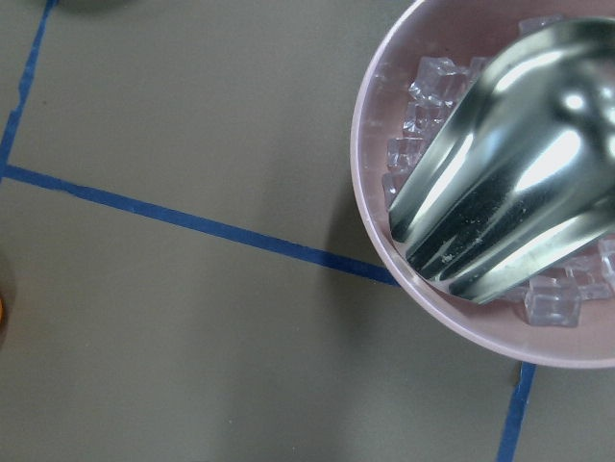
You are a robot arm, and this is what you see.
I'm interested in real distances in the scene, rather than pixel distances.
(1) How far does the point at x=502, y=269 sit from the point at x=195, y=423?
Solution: 8.9 inches
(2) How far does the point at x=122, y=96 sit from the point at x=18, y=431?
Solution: 10.1 inches
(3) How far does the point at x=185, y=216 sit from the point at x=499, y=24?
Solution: 9.3 inches
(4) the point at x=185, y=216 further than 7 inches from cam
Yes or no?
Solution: Yes
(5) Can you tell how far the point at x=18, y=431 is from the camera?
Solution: 12.7 inches
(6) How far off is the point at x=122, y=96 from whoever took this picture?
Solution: 13.1 inches
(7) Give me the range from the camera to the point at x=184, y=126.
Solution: 12.8 inches
